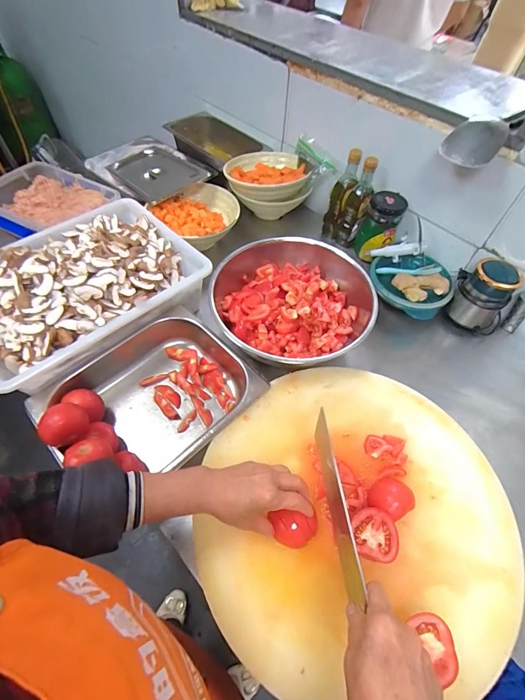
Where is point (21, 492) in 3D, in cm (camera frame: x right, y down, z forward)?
(-23.4, 13.8, 32.8)

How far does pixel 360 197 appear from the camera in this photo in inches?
32.61

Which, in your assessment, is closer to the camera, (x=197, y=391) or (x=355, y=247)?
(x=197, y=391)

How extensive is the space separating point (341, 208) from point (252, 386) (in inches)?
21.92

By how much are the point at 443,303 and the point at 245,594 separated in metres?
0.652

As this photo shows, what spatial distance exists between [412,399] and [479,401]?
0.646 ft

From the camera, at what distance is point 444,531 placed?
472mm

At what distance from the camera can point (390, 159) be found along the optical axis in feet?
2.532

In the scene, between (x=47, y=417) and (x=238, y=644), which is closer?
(x=238, y=644)

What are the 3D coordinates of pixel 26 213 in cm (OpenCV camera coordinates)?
(-65.0, -37.6, 93.2)

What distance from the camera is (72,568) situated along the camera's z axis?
251 mm

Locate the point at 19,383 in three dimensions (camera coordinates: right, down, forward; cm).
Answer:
(-37.8, 5.2, 52.7)

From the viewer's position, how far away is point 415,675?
25.4 centimetres

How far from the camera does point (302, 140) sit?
0.896 metres

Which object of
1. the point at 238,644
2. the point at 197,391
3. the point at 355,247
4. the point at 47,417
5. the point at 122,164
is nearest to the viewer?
the point at 238,644

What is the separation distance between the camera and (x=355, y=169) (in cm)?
79.1

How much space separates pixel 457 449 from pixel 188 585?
977mm

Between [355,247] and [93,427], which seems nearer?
[93,427]

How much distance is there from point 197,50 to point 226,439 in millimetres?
1342

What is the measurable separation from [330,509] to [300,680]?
18.4 cm

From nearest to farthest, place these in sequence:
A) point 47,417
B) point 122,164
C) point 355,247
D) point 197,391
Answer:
point 47,417 < point 197,391 < point 355,247 < point 122,164

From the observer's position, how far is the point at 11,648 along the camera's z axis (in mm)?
171

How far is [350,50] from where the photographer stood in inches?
31.50
